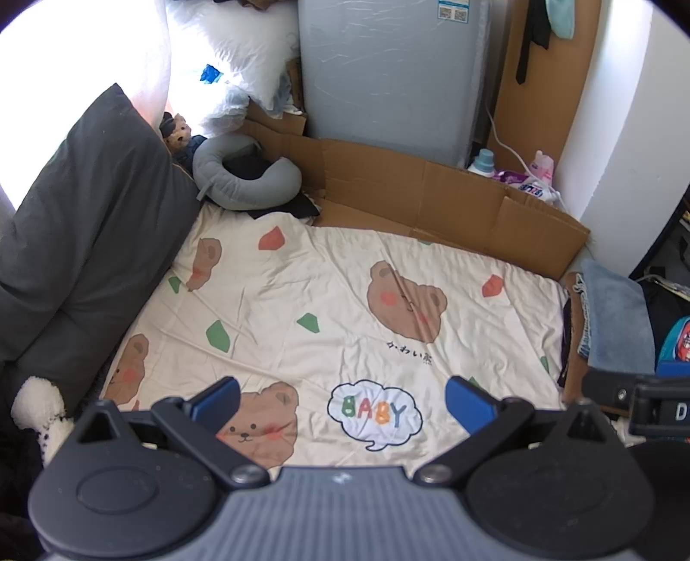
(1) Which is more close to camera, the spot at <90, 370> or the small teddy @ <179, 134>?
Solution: The spot at <90, 370>
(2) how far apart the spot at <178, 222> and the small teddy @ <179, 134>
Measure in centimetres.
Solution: 25.5 centimetres
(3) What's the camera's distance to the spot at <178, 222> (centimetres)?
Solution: 70.2 centimetres
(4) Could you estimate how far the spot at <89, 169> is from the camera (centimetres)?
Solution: 47.1 centimetres
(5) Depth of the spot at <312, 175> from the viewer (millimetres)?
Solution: 892 millimetres
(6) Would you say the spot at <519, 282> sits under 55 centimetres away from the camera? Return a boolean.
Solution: False
